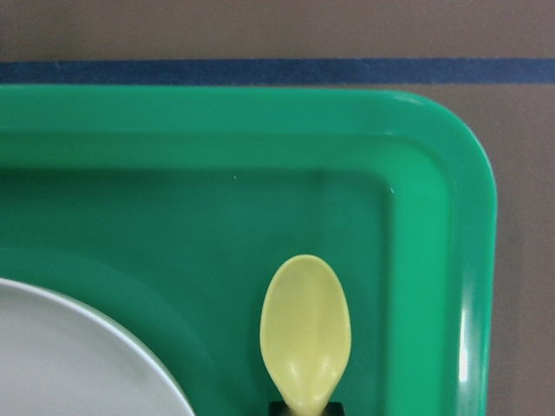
Measured from the camera, pixel (269,369) is 14 cm away.
Depth comparison of pixel (207,132) and pixel (3,380): the farther is pixel (3,380).
As the crow flies, pixel (220,225) to pixel (457,276) is 9 cm.
Seen from the camera, pixel (220,225) lies at a depth of 16 cm.
Pixel (457,276) and pixel (153,338) differ in depth, and the closer of them is pixel (457,276).
The depth of pixel (120,378) is 15 cm.
The estimated distance from pixel (3,380) to pixel (207,132) is 12 cm.
